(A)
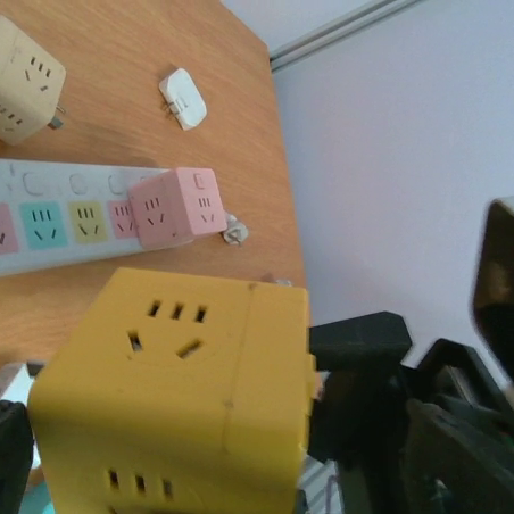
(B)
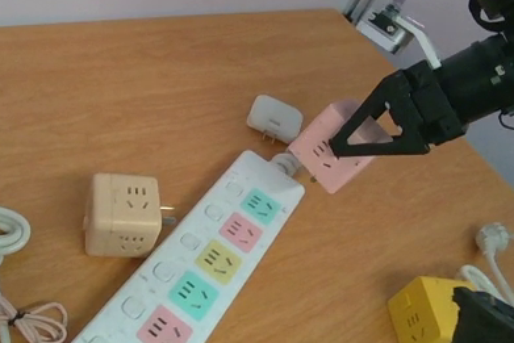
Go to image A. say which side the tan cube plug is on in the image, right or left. Left
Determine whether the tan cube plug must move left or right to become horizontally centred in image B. Right
